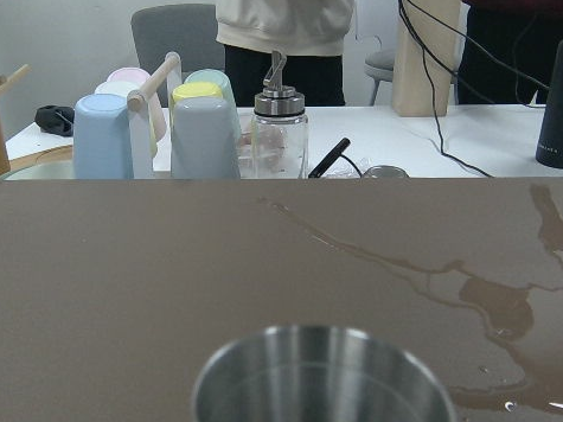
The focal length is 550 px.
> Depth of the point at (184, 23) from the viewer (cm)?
Somewhere near 198.2 centimetres.
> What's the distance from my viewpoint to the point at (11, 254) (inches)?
It's about 15.1 inches away.
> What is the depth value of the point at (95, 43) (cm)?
223.0 centimetres.
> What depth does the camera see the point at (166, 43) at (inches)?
About 78.4 inches.
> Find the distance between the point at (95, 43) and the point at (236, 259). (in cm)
Just about 211.4 centimetres.
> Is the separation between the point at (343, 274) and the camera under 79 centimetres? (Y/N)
Y
